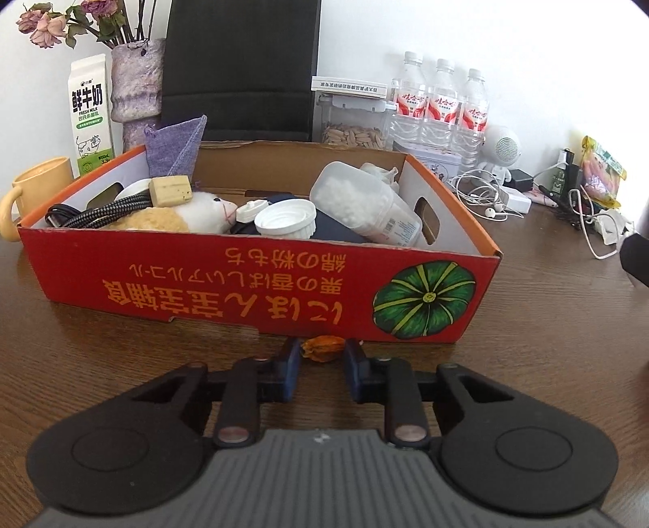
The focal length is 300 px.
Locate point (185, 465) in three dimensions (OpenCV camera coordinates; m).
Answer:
(-0.026, 0.037, 0.045)

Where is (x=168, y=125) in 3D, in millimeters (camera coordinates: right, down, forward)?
(-261, -247, 423)

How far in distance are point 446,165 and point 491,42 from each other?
308 millimetres

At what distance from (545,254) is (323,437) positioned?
1.286 feet

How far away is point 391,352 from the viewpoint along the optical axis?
178mm

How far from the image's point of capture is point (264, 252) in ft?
0.468

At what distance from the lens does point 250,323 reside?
17.5 cm

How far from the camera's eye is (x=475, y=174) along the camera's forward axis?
0.522 metres

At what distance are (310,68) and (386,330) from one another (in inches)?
15.13

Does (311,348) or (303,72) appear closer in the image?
(311,348)

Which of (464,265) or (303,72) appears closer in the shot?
(464,265)

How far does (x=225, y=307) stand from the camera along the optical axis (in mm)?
167

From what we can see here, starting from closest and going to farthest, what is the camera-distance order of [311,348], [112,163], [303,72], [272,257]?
[272,257]
[311,348]
[112,163]
[303,72]

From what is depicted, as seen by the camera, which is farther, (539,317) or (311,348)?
(539,317)

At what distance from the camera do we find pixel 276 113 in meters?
0.414

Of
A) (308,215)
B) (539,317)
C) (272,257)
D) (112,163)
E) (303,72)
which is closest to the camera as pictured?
(272,257)

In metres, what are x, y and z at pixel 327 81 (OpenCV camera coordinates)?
(0.007, -0.244, 0.336)

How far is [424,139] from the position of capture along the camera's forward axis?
481 millimetres

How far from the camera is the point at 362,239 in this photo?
8.04 inches

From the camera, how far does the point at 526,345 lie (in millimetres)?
189

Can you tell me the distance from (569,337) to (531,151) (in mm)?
509

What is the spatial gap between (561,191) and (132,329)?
2.512 feet

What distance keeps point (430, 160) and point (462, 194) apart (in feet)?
0.233
